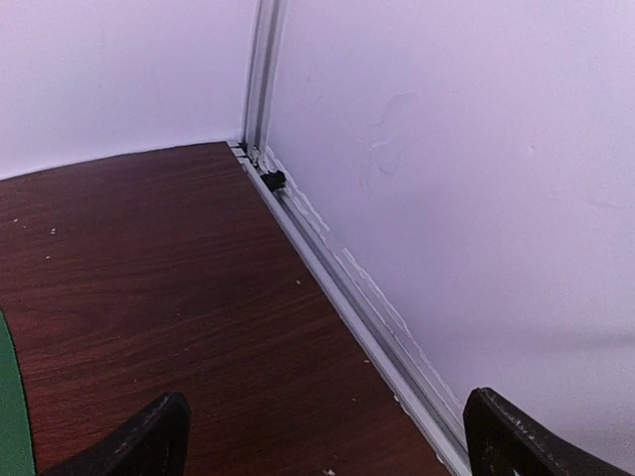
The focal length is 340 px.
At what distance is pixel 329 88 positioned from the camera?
312mm

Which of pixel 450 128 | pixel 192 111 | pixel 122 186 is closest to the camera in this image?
pixel 450 128

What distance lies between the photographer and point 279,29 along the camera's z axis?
36.5 centimetres

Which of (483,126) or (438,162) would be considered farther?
(438,162)

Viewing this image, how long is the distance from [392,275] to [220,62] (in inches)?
13.16

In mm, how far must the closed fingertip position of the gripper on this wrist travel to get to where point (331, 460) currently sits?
109

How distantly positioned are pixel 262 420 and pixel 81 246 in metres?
0.214

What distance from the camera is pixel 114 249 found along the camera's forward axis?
254mm

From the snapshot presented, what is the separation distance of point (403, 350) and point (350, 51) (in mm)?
263

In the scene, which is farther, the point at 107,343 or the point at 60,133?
the point at 60,133

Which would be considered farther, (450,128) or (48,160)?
(48,160)

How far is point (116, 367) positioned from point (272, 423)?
107 mm

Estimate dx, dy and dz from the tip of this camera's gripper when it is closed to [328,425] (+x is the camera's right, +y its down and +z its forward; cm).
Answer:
(0.2, 6.3, 9.4)

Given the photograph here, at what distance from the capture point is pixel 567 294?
152mm

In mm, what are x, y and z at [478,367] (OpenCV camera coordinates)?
(113, 95, 213)

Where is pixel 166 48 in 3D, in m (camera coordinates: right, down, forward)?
(-0.189, -0.227, 0.333)

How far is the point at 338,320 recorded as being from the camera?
0.823 ft

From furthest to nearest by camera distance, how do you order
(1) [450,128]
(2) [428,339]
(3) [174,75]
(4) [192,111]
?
(4) [192,111]
(3) [174,75]
(2) [428,339]
(1) [450,128]

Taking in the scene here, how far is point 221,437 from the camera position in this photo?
6.53 inches

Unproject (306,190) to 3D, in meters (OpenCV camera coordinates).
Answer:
(-0.019, -0.052, 0.386)

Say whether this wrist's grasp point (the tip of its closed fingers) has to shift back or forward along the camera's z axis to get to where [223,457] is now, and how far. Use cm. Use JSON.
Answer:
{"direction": "forward", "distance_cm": 6.5}

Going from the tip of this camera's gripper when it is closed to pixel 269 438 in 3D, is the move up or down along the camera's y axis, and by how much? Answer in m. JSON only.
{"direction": "down", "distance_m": 0.065}

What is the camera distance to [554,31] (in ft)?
0.410

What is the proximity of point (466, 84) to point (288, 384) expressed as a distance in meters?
0.224

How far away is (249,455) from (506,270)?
190 millimetres

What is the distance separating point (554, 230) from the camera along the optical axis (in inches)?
6.13

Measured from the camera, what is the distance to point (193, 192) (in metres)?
0.335
